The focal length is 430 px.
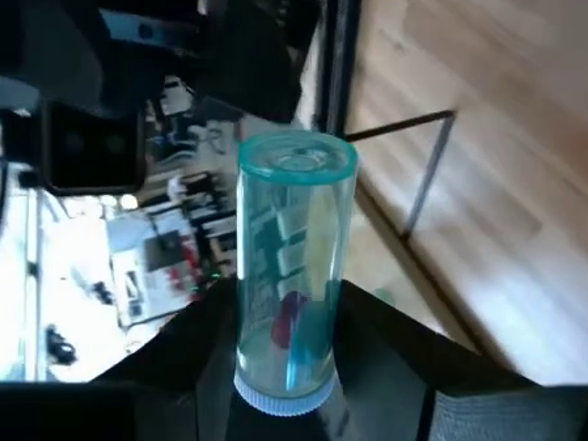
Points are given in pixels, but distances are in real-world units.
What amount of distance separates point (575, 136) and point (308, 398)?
1.022 feet

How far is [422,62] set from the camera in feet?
1.50

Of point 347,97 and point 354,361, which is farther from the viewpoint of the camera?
point 347,97

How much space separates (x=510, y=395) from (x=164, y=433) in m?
0.04

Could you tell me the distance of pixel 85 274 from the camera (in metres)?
4.03

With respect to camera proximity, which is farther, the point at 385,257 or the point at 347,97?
the point at 347,97

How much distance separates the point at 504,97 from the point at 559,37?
6.4 cm

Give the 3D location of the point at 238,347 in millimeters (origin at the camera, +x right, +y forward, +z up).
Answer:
(-13, 101, -31)

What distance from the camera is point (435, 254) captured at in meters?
0.53

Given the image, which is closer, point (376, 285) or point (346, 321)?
point (346, 321)

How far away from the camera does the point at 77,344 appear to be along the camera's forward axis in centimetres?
389.7

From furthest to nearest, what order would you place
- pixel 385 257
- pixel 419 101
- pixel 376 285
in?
pixel 419 101 > pixel 376 285 > pixel 385 257

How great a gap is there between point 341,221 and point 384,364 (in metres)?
0.03

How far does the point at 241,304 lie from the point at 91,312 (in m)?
4.48

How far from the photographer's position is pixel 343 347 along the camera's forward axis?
0.308ft

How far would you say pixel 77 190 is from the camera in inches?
6.64

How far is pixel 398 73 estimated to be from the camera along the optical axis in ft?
1.64

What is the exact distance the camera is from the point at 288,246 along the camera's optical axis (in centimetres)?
8.7

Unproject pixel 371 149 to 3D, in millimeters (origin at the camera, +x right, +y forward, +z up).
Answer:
(107, 614, 99)

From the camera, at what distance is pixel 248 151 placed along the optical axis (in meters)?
0.09

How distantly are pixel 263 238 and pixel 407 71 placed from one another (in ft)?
1.47

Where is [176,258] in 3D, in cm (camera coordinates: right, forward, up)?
(-123.7, 434.5, -39.9)

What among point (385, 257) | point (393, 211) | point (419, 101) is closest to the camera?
point (385, 257)
